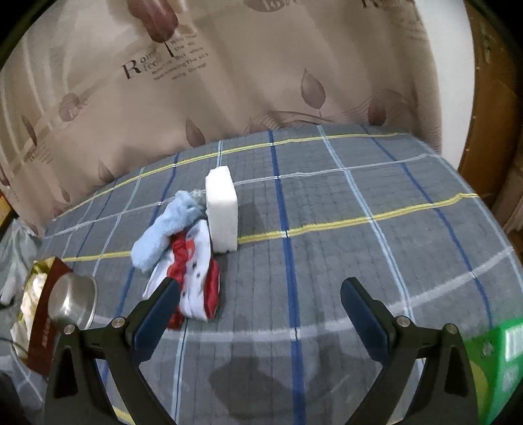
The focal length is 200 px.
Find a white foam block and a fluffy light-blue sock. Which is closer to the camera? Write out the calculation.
White foam block: pixel (222, 209), depth ≈ 17.5 cm
Fluffy light-blue sock: pixel (163, 232), depth ≈ 20.4 cm
Comparison: 17.5 < 20.4
Closer: white foam block
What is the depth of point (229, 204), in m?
0.17
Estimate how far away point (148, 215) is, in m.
0.31
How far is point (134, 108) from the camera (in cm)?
32.4
